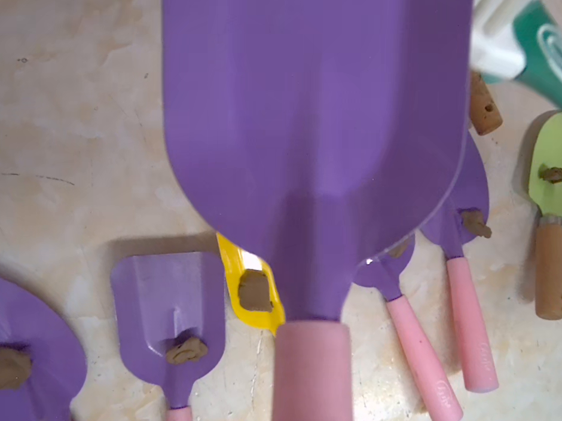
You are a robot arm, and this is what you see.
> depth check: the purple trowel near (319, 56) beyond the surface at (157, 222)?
no
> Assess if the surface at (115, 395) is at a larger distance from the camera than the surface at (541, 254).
no
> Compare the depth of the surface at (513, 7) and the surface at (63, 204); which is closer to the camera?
the surface at (513, 7)
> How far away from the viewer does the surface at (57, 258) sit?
0.284m
